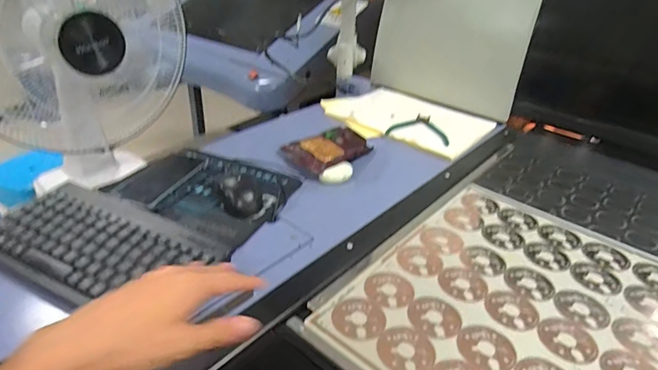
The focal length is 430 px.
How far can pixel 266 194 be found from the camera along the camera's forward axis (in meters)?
0.645

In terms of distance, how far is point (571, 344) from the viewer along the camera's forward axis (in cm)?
44.7

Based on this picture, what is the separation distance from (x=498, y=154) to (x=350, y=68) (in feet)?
1.488

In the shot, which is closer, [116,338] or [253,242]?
[116,338]

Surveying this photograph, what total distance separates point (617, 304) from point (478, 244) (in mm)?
168

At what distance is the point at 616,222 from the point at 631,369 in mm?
295

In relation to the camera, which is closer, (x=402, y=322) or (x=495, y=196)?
(x=402, y=322)

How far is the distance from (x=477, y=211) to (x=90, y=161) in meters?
0.916

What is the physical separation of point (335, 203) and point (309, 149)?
0.187m

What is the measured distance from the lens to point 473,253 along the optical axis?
0.565 metres

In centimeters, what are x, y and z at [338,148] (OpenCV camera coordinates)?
(1.8, -7.0, 81.1)

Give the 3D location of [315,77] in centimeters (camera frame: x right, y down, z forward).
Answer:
(-5.4, -42.0, 165.6)

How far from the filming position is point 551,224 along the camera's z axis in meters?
0.635

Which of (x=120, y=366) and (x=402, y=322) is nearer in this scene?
(x=120, y=366)

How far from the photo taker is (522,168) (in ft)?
2.572

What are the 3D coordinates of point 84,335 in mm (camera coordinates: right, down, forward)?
(-162, 100, 282)

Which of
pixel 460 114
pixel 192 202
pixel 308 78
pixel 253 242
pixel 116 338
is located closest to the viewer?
pixel 116 338

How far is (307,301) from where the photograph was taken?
47.9 centimetres

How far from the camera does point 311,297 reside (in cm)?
48.5

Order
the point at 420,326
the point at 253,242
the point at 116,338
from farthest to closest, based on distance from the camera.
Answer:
1. the point at 253,242
2. the point at 420,326
3. the point at 116,338

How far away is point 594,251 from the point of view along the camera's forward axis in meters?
0.582

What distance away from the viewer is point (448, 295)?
1.636ft
